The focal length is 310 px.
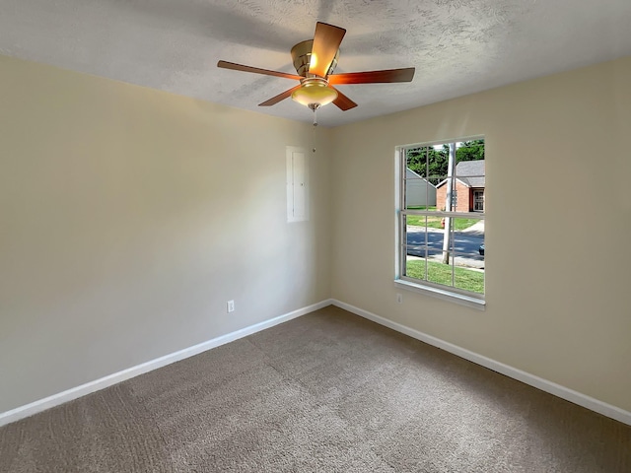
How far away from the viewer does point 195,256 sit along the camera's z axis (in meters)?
2.93

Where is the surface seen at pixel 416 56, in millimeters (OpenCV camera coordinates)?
(647, -1152, 1979)

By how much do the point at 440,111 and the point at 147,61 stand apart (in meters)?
2.43

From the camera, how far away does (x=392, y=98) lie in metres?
2.76

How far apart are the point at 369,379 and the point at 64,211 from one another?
267cm

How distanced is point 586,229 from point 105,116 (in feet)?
11.9

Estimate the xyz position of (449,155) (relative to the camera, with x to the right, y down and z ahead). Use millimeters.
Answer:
(1306, -795, 3021)

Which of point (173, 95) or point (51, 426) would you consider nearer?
point (51, 426)

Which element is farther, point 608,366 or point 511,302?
point 511,302

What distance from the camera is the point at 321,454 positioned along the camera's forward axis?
1.83 metres

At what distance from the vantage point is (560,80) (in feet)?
7.27

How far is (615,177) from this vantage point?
6.67ft

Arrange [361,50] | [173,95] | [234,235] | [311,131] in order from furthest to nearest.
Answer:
[311,131] → [234,235] → [173,95] → [361,50]

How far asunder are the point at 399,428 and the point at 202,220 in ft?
7.71

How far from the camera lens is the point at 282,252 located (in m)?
3.65

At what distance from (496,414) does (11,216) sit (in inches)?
140

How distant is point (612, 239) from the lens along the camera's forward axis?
2.07 metres

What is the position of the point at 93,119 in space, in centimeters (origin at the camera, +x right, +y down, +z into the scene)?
(-167, -88, 232)

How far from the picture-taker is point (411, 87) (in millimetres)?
2504

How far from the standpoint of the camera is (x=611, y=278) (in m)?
2.09

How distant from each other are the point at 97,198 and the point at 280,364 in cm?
204

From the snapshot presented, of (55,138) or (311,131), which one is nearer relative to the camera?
(55,138)

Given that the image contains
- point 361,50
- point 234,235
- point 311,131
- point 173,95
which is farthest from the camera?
point 311,131
